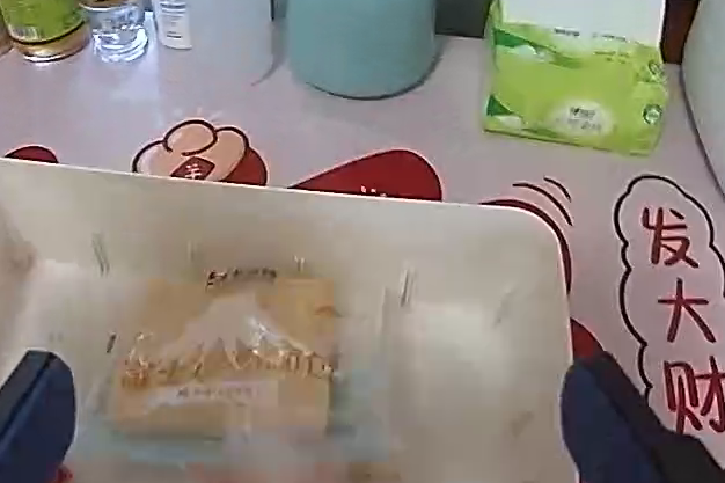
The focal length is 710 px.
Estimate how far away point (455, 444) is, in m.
0.340
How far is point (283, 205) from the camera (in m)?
0.345
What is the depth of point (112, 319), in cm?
38.5
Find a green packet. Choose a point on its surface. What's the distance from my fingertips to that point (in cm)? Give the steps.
Where the fingertips would meet: at (323, 360), depth ≈ 12.9 cm
Green packet: at (556, 87), depth ≈ 44.8 cm
Forward = object depth − fingertip depth = 44.8 − 12.9 = 31.9 cm
Right of the fingertips ≈ 15.7 cm
Down from the fingertips ≈ -8.8 cm
Straight-line distance = √(forward² + right² + down²) = √(31.9² + 15.7² + (-8.8)²) = 36.6 cm
